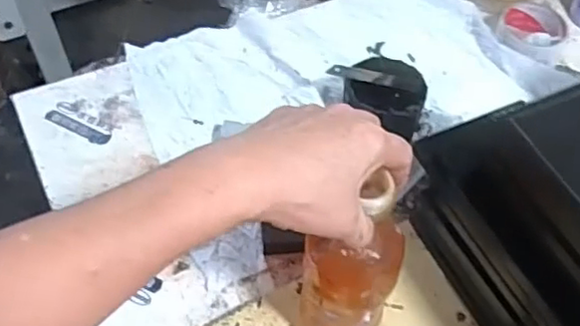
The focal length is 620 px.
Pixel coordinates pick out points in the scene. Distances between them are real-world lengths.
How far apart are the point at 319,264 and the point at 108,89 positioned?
39.8 cm

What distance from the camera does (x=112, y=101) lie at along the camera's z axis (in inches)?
28.44

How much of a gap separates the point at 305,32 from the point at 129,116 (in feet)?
0.795

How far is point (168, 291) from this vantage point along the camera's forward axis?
586 millimetres

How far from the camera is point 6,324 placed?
0.869 feet

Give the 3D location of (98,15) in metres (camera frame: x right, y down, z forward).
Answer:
(-0.520, -0.401, 1.728)

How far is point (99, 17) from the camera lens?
173.4 centimetres

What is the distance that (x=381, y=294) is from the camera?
47.9cm

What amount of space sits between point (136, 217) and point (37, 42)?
5.008 feet

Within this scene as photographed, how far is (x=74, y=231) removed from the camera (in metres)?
0.281

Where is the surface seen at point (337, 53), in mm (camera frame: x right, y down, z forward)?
(59, -136, 775)

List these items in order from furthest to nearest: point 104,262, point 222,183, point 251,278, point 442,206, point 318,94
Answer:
1. point 318,94
2. point 251,278
3. point 442,206
4. point 222,183
5. point 104,262

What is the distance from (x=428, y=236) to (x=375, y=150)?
0.863 ft

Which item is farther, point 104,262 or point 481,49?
point 481,49

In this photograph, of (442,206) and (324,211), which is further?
(442,206)

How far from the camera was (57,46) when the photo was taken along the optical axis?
1.689 m

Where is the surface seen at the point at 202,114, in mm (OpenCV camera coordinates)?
(-100, -56, 721)

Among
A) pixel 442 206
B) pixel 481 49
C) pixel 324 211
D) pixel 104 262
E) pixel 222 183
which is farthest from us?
pixel 481 49

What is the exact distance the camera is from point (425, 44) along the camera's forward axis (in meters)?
0.787

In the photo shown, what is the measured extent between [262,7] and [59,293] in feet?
2.051

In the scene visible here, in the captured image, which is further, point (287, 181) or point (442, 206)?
point (442, 206)

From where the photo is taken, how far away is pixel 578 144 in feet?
1.316

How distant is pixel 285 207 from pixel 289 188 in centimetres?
1.0
